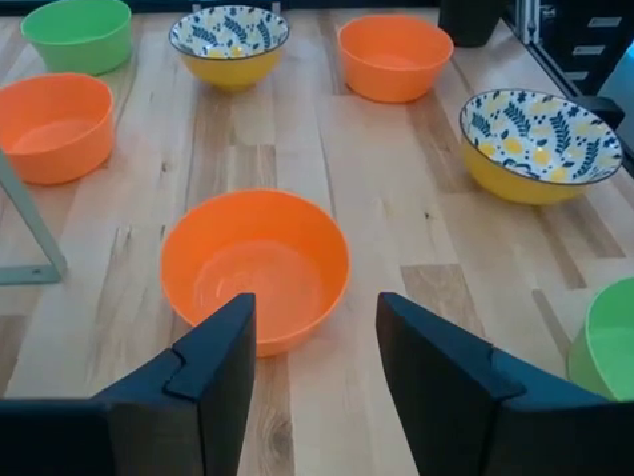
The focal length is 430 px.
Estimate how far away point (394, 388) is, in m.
0.094
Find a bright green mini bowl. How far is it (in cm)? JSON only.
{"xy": [73, 28], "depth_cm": 52.1}
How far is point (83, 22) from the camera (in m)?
0.522
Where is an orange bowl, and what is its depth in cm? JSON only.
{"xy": [47, 111], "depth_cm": 41.9}
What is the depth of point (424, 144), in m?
0.410
